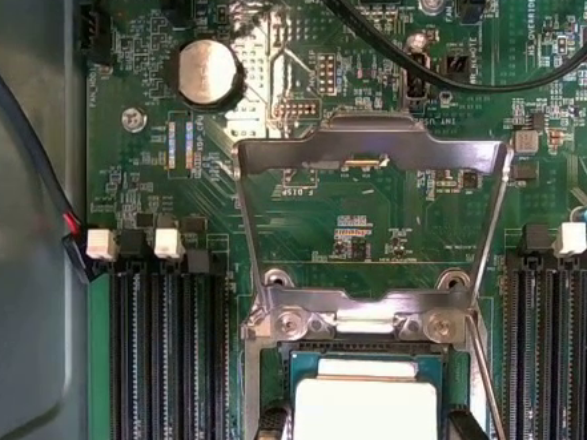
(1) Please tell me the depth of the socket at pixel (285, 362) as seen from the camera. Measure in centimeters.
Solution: Approximately 16.2 cm.
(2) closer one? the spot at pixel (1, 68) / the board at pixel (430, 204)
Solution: The spot at pixel (1, 68) is the nearer one.
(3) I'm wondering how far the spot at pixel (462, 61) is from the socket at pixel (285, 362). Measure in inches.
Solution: roughly 4.2 in
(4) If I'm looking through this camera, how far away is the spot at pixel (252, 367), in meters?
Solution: 0.163 m, roughly.
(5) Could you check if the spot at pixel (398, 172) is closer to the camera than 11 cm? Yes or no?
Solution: No
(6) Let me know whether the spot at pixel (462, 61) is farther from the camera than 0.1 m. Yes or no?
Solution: Yes
